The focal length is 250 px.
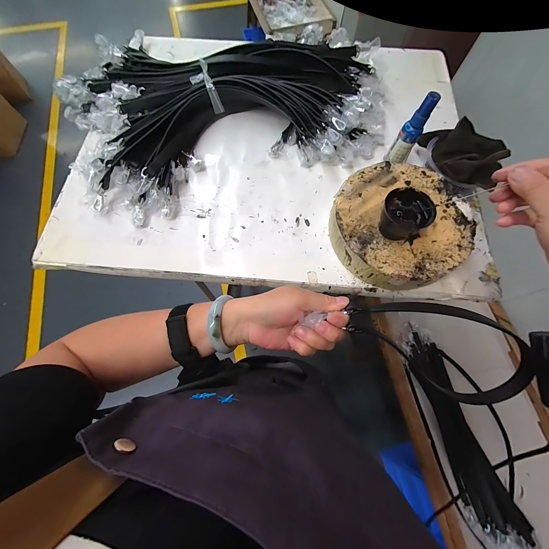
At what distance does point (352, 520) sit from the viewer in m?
0.143

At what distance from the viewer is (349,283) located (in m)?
0.382

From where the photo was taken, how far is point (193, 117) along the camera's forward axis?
1.470 feet

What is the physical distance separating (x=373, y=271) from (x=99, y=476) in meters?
0.331

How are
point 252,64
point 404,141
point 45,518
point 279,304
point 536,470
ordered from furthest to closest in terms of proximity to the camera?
point 536,470 → point 252,64 → point 404,141 → point 279,304 → point 45,518

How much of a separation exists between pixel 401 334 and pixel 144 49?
1.034 meters

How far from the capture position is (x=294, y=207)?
42.9cm

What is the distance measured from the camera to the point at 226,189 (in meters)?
0.443

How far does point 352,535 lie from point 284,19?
2033 millimetres

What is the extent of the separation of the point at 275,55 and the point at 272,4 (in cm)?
148.9

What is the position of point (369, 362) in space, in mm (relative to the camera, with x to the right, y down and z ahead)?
(482, 451, 1250)

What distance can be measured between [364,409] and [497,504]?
0.625m

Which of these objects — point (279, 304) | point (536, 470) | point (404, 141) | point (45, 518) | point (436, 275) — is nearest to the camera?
point (45, 518)

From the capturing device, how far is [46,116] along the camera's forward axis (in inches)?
65.45

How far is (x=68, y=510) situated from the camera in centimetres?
11.4

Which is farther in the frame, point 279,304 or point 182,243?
point 182,243

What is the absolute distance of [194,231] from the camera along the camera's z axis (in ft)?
1.365

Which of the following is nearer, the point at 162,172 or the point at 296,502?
the point at 296,502

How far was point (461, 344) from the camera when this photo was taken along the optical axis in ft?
2.932

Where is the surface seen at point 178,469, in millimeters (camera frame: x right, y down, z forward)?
(-50, 103, 129)

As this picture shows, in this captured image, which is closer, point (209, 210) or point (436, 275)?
point (436, 275)

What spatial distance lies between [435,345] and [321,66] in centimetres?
80.2

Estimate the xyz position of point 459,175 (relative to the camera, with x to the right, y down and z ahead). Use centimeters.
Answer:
(28.0, -14.9, 37.0)
